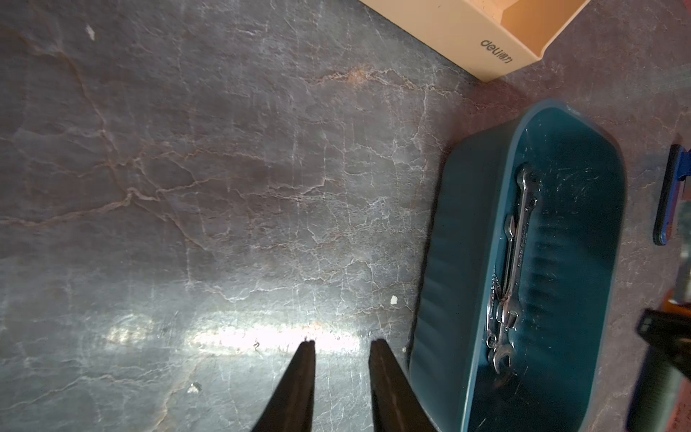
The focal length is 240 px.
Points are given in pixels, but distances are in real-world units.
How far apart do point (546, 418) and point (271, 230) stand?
0.284 metres

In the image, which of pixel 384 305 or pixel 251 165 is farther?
pixel 384 305

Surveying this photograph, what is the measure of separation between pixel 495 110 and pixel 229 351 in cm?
28.8

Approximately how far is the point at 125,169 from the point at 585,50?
46.0cm

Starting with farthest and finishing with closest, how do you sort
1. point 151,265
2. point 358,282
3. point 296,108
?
point 358,282
point 296,108
point 151,265

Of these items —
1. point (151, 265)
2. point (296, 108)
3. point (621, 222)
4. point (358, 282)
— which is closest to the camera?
point (151, 265)

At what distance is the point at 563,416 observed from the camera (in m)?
0.211

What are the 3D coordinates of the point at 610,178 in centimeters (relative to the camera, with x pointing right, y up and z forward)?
(23.1, 2.9, 20.9)

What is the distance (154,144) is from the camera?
12.8 centimetres

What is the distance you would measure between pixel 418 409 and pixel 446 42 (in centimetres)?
21.3

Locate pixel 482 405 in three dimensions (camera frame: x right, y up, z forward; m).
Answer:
(0.130, -0.167, 0.225)

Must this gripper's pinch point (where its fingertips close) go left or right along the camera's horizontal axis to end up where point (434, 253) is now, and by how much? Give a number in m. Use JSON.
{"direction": "right", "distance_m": 0.072}

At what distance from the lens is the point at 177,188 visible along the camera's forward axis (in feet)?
0.438

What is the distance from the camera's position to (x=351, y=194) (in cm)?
17.6

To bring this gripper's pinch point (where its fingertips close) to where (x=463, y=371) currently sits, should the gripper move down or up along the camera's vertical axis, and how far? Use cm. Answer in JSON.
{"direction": "down", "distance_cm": 3.8}

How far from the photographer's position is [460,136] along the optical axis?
0.708 feet

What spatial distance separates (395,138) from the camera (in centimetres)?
18.8

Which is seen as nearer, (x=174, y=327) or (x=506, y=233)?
(x=174, y=327)

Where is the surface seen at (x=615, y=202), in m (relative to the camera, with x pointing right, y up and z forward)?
(0.236, 0.010, 0.210)

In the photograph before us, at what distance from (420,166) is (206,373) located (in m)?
0.200

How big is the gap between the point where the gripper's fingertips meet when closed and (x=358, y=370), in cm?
11.2

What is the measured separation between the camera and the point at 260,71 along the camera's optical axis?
146 millimetres

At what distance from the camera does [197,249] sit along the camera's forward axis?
139 millimetres

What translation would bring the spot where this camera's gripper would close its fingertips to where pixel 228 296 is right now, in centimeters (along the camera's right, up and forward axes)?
(-7.0, 0.3, 5.2)

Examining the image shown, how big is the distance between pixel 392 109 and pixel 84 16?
176 millimetres

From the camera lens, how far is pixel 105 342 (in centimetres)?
12.5
